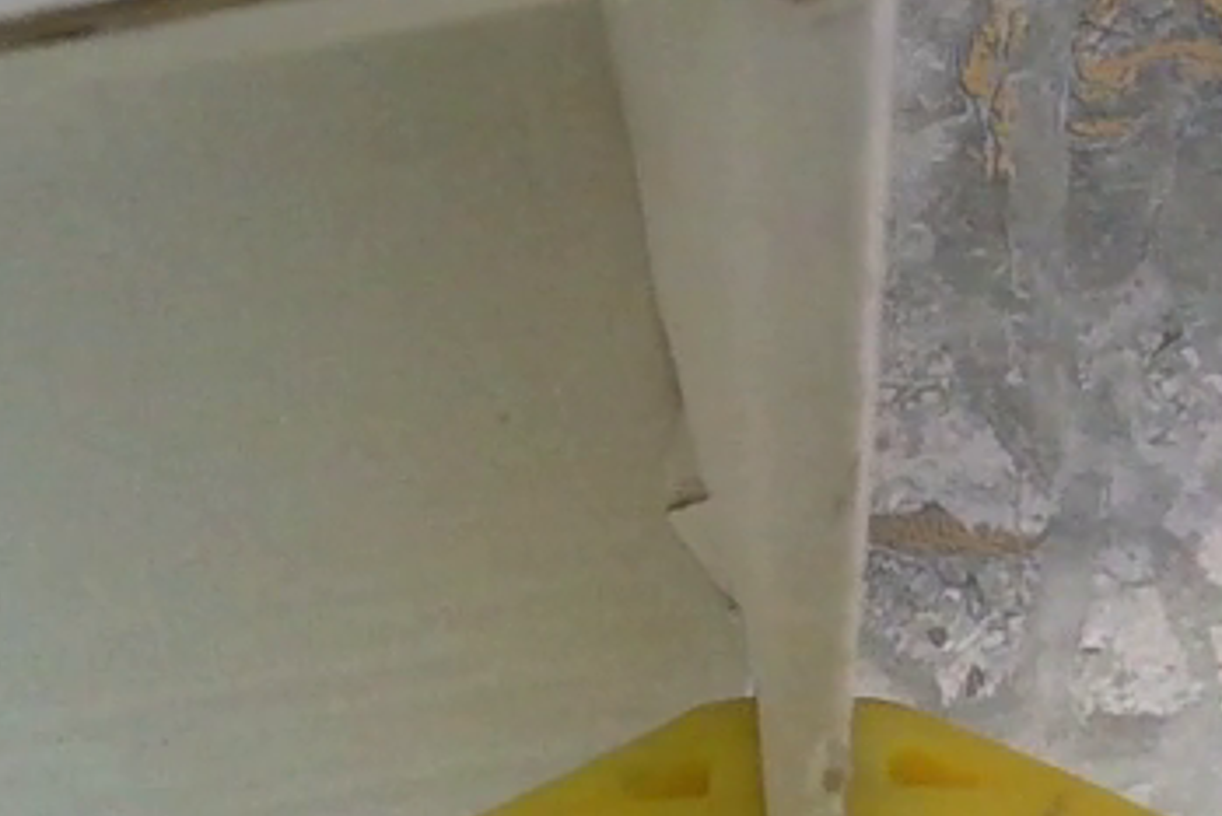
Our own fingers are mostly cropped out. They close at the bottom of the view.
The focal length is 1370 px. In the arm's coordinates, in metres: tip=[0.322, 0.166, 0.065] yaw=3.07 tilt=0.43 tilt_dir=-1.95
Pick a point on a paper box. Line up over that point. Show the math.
Paper box: pixel (267, 260)
Where the gripper would land: (748, 629)
Offset right in the image ≈ -0.041 m
Offset up in the image ≈ 0.036 m
Image right, in the arm's axes = (cos(yaw), sin(yaw)) = (cos(3.07), sin(3.07)) = (-0.997, 0.072)
Image up, in the arm's axes = (-sin(yaw), cos(yaw)) = (-0.072, -0.997)
Move = offset right × image right + offset up × image up = -0.041 × (-0.997, 0.072) + 0.036 × (-0.072, -0.997) = (0.038, -0.039) m
Goal = tip + move = (0.322, 0.166) + (0.038, -0.039) = (0.360, 0.127) m
Distance to move = √(0.038² + (-0.039)²) = 0.054 m
Lined up before the move (within 0.02 m)? 0.054 ≥ 0.02, so no
